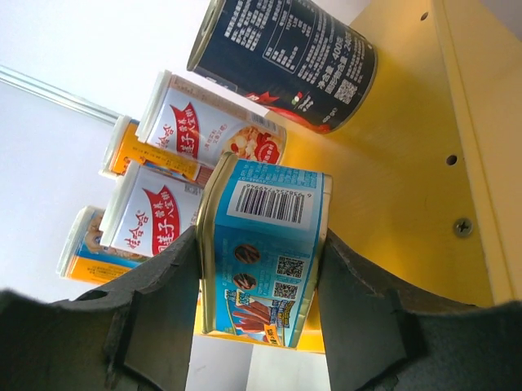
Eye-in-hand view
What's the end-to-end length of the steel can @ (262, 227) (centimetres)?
About 8.3 cm.
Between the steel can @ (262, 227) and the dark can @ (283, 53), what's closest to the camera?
The steel can.
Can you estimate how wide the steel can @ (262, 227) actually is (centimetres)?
About 4.8 cm.
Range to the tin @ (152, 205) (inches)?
About 8.5 in.
